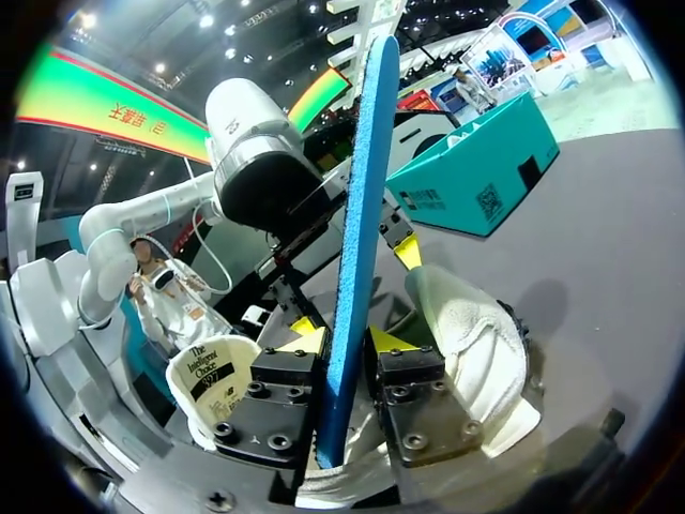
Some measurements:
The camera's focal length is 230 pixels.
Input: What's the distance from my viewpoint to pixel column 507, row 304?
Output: 17.2 cm
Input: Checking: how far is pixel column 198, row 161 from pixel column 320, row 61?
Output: 489.1 cm
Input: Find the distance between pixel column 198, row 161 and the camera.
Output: 552.4 cm
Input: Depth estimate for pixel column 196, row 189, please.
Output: 54.3 cm
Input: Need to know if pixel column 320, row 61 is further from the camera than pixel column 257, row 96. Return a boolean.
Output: true
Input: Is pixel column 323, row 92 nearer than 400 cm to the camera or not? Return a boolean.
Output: false
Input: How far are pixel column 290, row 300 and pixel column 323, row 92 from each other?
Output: 738.3 cm
